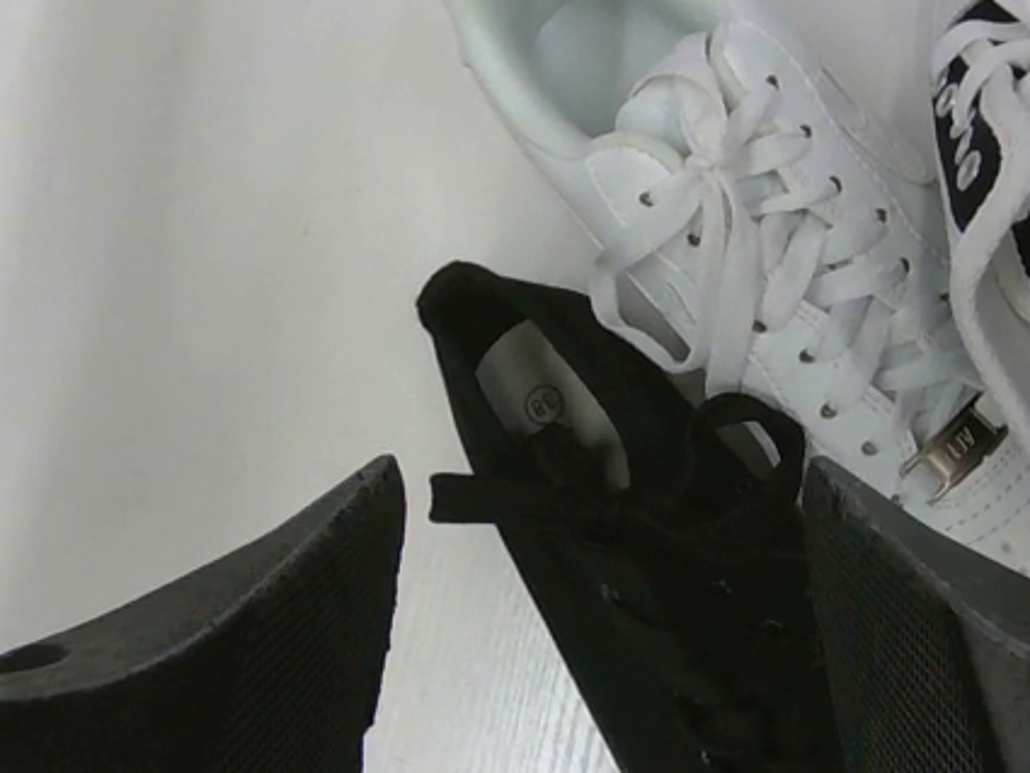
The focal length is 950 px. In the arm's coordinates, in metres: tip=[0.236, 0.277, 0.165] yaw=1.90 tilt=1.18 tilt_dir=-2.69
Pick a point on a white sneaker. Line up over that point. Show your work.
White sneaker: pixel (769, 219)
Spot straight below the gripper: (705, 539)
Gap right in the picture ≈ 0.022 m
Gap up in the picture ≈ 0.068 m
Picture right, in the arm's axes = (cos(yaw), sin(yaw)) = (cos(1.90), sin(1.90)) = (-0.323, 0.946)
Picture up, in the arm's axes = (-sin(yaw), cos(yaw)) = (-0.946, -0.323)
Move = gap right * picture right + gap up * picture up = 0.022 * (-0.323, 0.946) + 0.068 * (-0.946, -0.323) = (-0.071, -0.001) m
Goal = tip + move = (0.236, 0.277) + (-0.071, -0.001) = (0.165, 0.276) m
Distance to move = sqrt((-0.071)^2 + (-0.001)^2) = 0.071 m
Already lined up (within 0.02 m)? 0.071 >= 0.02, so no
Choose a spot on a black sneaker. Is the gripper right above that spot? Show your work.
Black sneaker: pixel (655, 556)
Spot straight below the gripper: (705, 539)
Gap right in the picture ≈ -0.015 m
Gap up in the picture ≈ -0.002 m
Picture right, in the arm's axes = (cos(yaw), sin(yaw)) = (cos(1.90), sin(1.90)) = (-0.323, 0.946)
Picture up, in the arm's axes = (-sin(yaw), cos(yaw)) = (-0.946, -0.323)
Move = gap right * picture right + gap up * picture up = -0.015 * (-0.323, 0.946) + (-0.002) * (-0.946, -0.323) = (0.007, -0.014) m
Goal = tip + move = (0.236, 0.277) + (0.007, -0.014) = (0.243, 0.263) m
Distance to move = sqrt(0.007^2 + (-0.014)^2) = 0.016 m
Lined up (within 0.02 m)? 0.016 < 0.02, so yes
